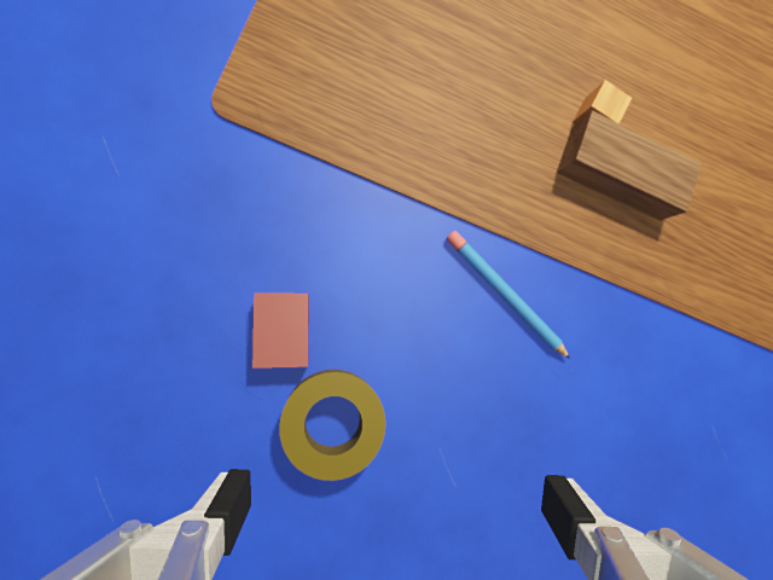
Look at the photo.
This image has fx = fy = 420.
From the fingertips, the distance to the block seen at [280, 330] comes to one hundred twenty-six millimetres.
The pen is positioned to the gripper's right.
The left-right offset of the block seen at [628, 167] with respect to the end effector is one hundred fifty-five millimetres right.
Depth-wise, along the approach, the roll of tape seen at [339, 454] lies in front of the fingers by ninety-one millimetres.
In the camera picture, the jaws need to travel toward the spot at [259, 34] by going up.
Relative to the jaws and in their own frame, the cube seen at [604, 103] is one hundred forty-two millimetres right, one hundred fifty-seven millimetres up and one hundred sixty-six millimetres forward.
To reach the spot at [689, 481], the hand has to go right.
